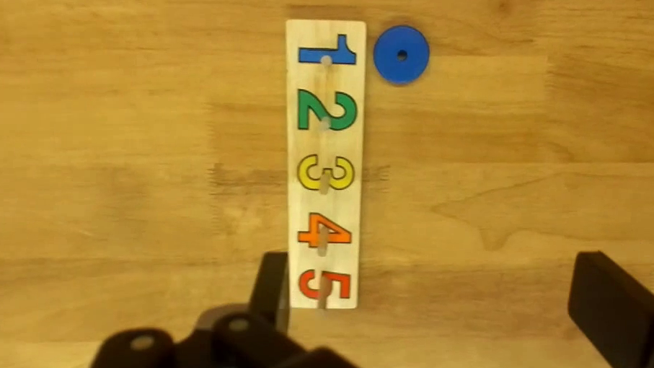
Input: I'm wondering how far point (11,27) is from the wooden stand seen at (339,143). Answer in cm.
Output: 24.3
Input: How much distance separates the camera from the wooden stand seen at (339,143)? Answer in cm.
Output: 39.4
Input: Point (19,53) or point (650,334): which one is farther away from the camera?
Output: point (19,53)
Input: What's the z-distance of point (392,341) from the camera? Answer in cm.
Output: 44.0
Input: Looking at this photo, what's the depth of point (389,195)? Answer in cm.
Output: 40.6
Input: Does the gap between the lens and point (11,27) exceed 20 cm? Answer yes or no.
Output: yes
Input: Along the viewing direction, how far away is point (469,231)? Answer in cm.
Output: 41.1
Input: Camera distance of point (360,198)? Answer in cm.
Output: 40.8
